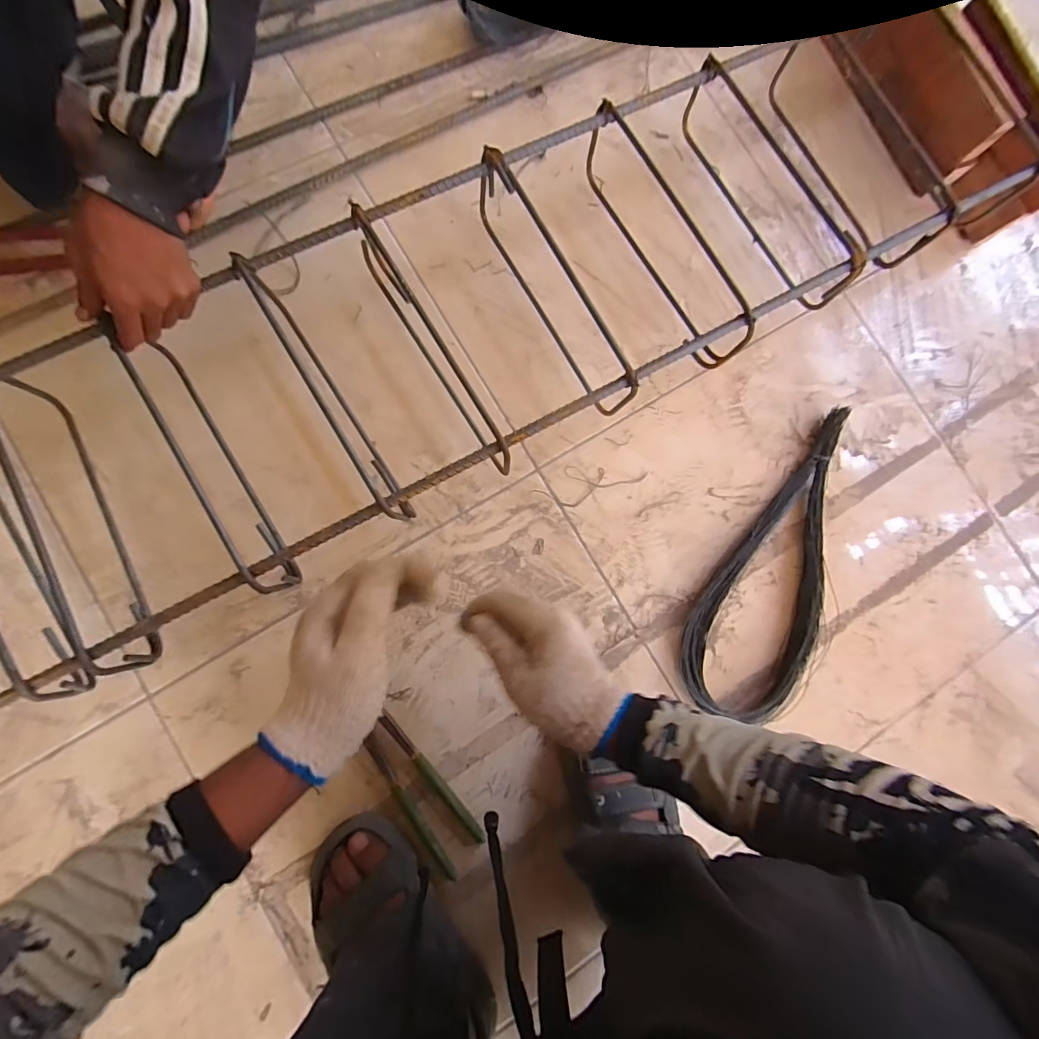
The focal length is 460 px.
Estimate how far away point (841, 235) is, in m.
0.544
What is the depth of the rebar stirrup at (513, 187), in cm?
52.1
